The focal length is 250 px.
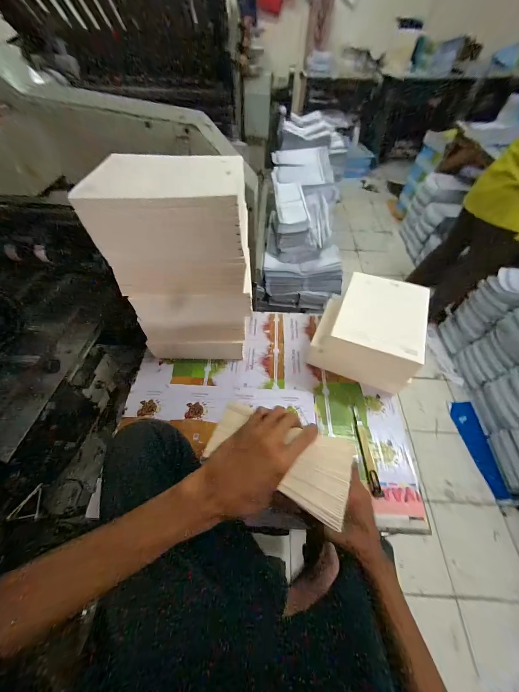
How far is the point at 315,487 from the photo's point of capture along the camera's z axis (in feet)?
0.889

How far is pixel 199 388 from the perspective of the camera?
1.875ft

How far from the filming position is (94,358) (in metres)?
0.521

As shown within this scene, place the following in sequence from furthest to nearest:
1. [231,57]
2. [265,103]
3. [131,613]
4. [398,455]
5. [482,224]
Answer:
[482,224]
[265,103]
[231,57]
[398,455]
[131,613]

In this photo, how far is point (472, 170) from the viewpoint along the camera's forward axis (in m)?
1.687

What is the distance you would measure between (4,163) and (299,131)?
184.0cm

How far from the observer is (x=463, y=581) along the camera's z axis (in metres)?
0.920

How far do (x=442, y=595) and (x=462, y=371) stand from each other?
1026mm

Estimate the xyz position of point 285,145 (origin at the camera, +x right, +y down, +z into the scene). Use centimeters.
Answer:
(17.6, -138.2, 171.9)

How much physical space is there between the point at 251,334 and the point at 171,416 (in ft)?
0.916

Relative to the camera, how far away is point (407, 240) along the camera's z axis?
2.059 metres

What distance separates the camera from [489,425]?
47.43 inches

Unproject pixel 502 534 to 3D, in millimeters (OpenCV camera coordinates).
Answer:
(1003, 777, 1031)

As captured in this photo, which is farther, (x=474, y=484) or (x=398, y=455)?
(x=474, y=484)

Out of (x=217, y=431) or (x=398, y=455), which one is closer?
(x=217, y=431)

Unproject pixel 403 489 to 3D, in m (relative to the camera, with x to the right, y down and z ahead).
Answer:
(0.267, 0.267, 0.465)

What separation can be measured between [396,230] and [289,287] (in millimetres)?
1973

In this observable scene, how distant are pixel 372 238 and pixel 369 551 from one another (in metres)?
2.409

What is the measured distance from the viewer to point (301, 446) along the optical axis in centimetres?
27.0

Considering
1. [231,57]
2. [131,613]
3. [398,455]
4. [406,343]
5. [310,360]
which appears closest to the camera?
[131,613]

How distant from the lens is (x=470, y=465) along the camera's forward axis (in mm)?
1173

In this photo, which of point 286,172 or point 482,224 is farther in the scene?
point 286,172

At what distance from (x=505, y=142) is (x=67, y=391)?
8.525 feet
